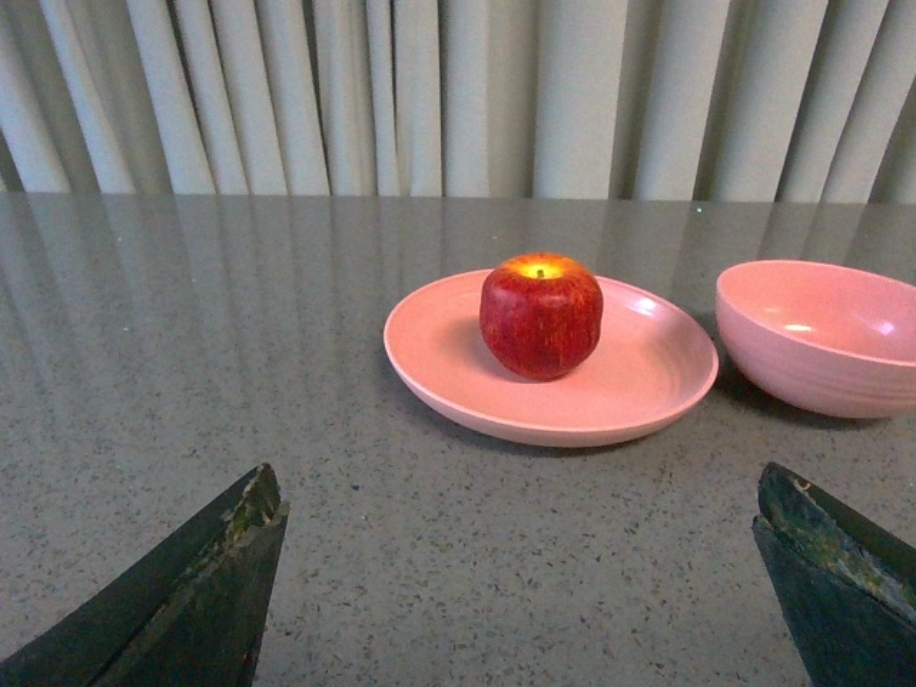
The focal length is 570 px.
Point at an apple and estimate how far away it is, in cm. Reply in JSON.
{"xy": [541, 301], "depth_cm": 30.2}
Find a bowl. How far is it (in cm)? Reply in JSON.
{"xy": [837, 335], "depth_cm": 36.9}
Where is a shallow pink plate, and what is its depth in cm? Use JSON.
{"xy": [650, 371], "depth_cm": 34.8}
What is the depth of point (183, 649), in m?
0.07
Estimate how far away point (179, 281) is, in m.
0.48
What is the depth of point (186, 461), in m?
0.28
